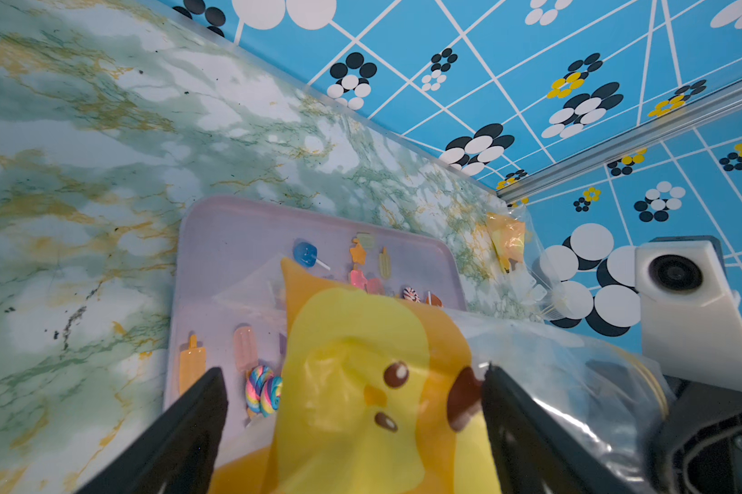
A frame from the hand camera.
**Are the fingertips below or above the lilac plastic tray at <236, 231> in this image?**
Below

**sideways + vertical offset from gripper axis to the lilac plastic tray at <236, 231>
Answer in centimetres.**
9.6 cm left; 4.4 cm down

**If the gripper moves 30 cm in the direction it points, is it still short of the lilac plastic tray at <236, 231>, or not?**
No

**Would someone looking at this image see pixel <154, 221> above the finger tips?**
Yes

